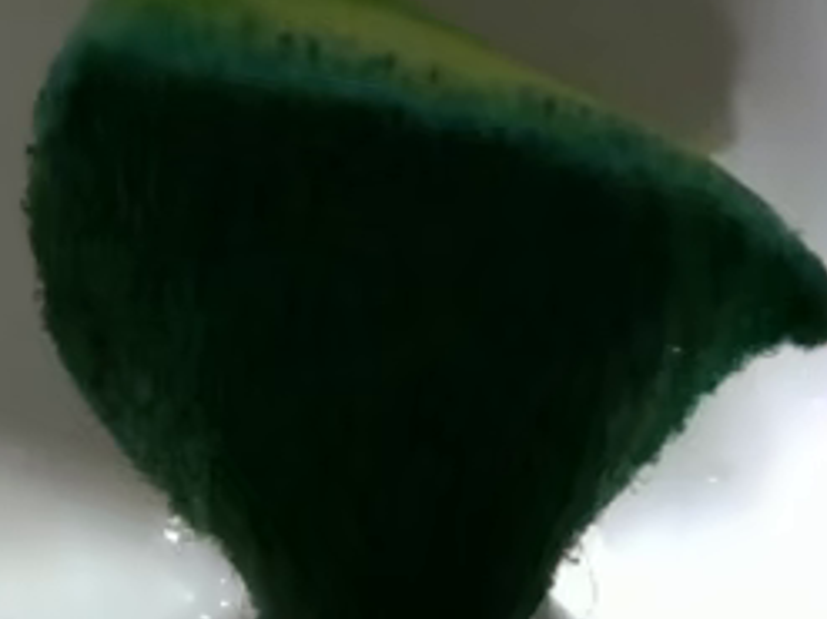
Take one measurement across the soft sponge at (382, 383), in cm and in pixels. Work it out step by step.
Real size ~ 4.4 cm
Endpoints: (34, 107), (577, 537)
Size in pixels = sqrt((577 - 34)**2 + (537 - 107)**2) = 693 px
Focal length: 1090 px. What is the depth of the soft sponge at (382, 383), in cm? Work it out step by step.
Depth = focal length * real size / size in pixels = 1090 * 4.4 / 693 = 6.9 cm
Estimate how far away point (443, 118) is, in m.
0.064
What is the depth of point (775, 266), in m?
0.072
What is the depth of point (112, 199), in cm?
6.6
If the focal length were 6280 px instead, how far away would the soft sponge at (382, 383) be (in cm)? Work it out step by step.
Depth = focal length * real size / size in pixels = 6280 * 4.4 / 693 = 39.9 cm
